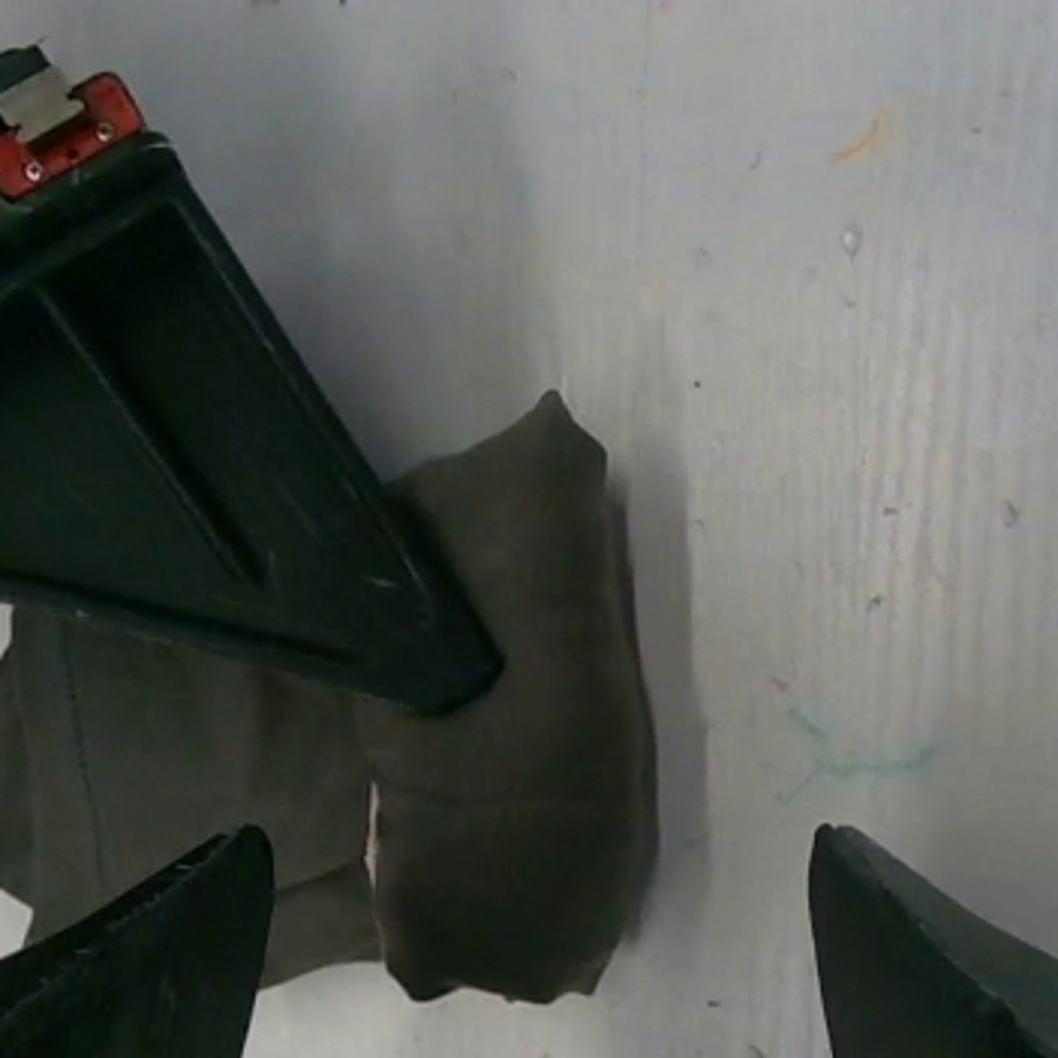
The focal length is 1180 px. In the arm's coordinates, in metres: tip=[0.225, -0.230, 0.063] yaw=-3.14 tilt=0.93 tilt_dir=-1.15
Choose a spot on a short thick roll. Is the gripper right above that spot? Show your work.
Short thick roll: at (518, 776)
Going straight down, the gripper lands at: (708, 794)
Gap right in the picture ≈ -0.018 m
Gap up in the picture ≈ 0.005 m
Picture right, in the arm's axes = (cos(yaw), sin(yaw)) = (cos(-3.14), sin(-3.14)) = (-1.000, -0.002)
Picture up, in the arm's axes = (-sin(yaw), cos(yaw)) = (0.002, -1.000)
Move = gap right · picture right + gap up · picture up = -0.018 · (-1.000, -0.002) + 0.005 · (0.002, -1.000) = (0.018, -0.005) m
New position = tip + move = (0.225, -0.230) + (0.018, -0.005) = (0.243, -0.235) m
Distance to move = √(0.018² + (-0.005)²) = 0.019 m
Lined up (within 0.02 m)? 0.019 < 0.02, so yes
